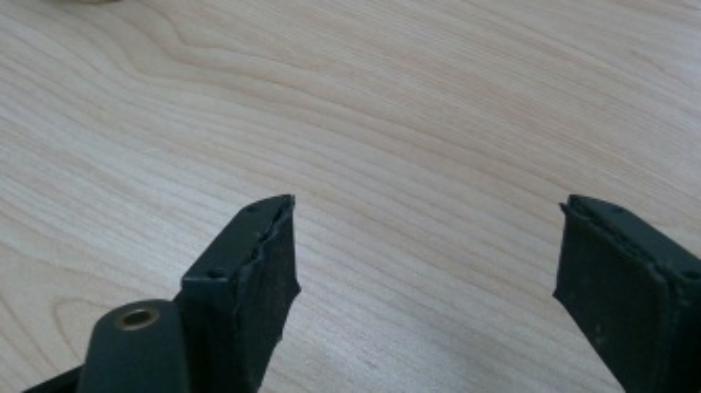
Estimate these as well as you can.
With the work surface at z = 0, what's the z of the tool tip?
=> 4.5 centimeters
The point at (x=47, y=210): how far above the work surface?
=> 0.0 centimeters
